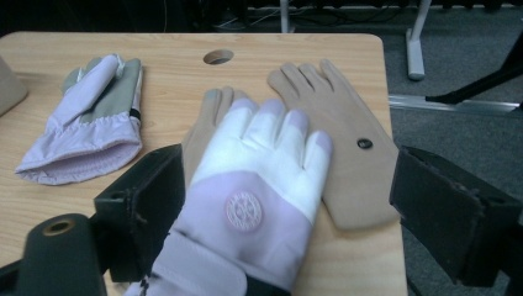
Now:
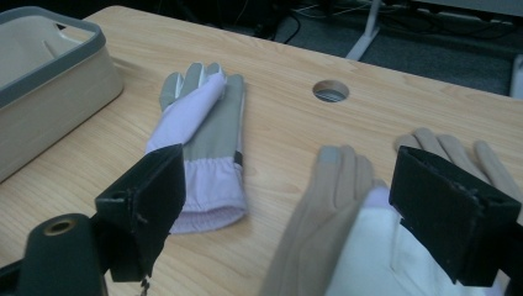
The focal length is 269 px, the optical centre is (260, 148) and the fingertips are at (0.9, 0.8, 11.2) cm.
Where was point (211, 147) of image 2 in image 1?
[109, 110]
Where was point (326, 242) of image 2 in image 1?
[204, 147]
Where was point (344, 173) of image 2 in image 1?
[223, 102]
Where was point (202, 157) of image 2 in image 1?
[100, 117]
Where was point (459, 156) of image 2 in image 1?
[310, 73]
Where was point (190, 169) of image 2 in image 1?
[89, 127]
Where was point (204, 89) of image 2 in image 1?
[97, 68]
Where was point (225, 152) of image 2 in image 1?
[121, 110]
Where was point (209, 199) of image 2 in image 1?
[103, 139]
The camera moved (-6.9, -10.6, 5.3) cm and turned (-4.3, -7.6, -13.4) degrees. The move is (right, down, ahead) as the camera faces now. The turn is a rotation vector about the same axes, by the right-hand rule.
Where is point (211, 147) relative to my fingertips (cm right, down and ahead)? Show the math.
In image 1: (109, 110)
Lens distortion: small
With the camera's turn undone = (109, 110) rotated by (4.3, 7.6, 13.4) degrees = (165, 64)
Disparity in y = 64 - 147 = -83 px
Pixels from centre = 64 - 148 = -84 px
Depth = (focal length · move down - pixels from centre · move ahead) / disparity = (269 · (-10.6) - (-84) · 5.3) / (-83) = (-2851.4 - (-445.2)) / (-83) = -2406.2 / (-83) = 29.0 cm
Right of the camera = (x - centre x) · depth / focal length = (211 - 260) · 29.0 / 269 = -5.3 cm
Down from the camera = (y - centre y) · depth / focal length = (147 - 148) · 29.0 / 269 = -0.1 cm
Offset = (right, down, depth) - fingertips = (-5.3, -0.1, 29.0) - (0.9, 0.8, 11.2) = (-6.2, -0.9, 17.8) cm
Would the fingertips close on that exact spot? no
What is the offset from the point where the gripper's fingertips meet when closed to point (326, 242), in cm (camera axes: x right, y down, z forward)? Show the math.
In image 1: (204, 147)
Lens distortion: small
With the camera's turn undone = (204, 147) rotated by (4.3, 7.6, 13.4) degrees = (244, 118)
Disparity in y = 118 - 242 = -124 px
Pixels from centre = 118 - 148 = -30 px
Depth = (focal length · move down - pixels from centre · move ahead) / disparity = (269 · (-10.6) - (-30) · 5.3) / (-124) = (-2851.4 - (-159)) / (-124) = -2692.4 / (-124) = 21.7 cm
Right of the camera = (x - centre x) · depth / focal length = (326 - 260) · 21.7 / 269 = 5.3 cm
Down from the camera = (y - centre y) · depth / focal length = (242 - 148) · 21.7 / 269 = 7.6 cm
Offset = (right, down, depth) - fingertips = (5.3, 7.6, 21.7) - (0.9, 0.8, 11.2) = (4.4, 6.8, 10.5) cm
Would the fingertips close on that exact spot? no
